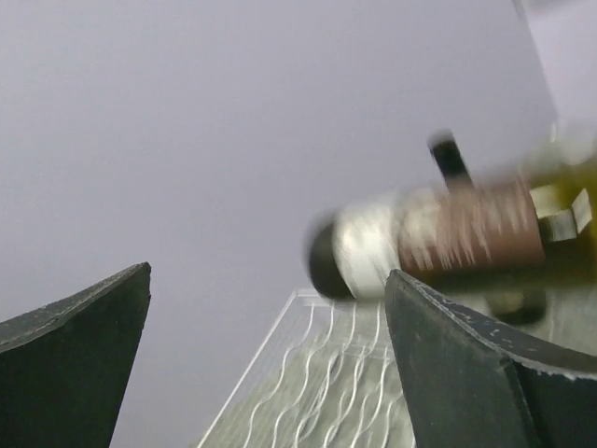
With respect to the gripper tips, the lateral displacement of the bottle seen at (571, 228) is fifteen centimetres to the right.
